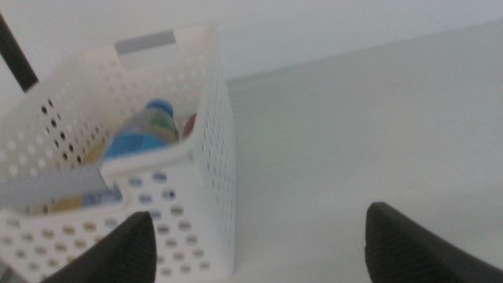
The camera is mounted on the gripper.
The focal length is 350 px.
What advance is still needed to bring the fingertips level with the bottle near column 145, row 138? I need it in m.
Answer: 0.190 meters in the pointing direction.
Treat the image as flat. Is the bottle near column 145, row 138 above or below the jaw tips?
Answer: In the image, the bottle near column 145, row 138 is above the jaw tips.
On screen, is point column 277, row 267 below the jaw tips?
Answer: Yes.
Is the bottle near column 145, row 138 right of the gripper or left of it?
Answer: I'd say left.
